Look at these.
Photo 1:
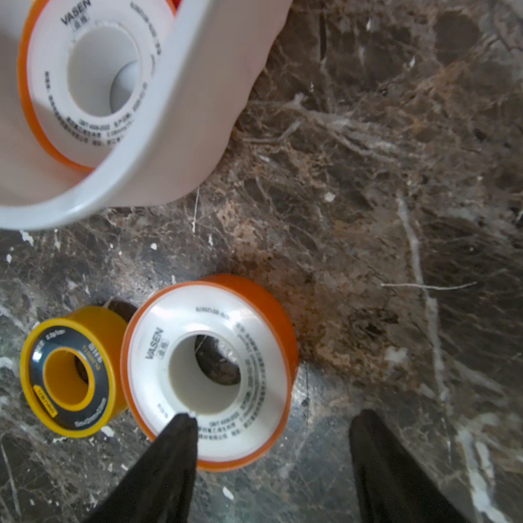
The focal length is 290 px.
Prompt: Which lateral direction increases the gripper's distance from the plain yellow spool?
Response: right

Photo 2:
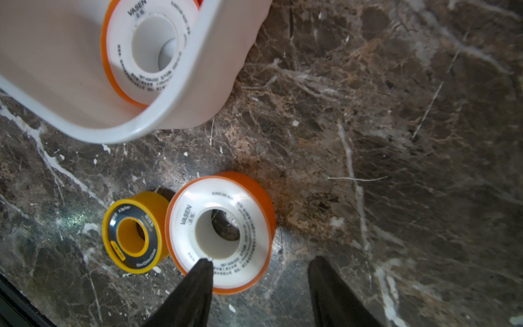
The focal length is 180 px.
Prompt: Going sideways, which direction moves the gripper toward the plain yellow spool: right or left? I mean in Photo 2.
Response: left

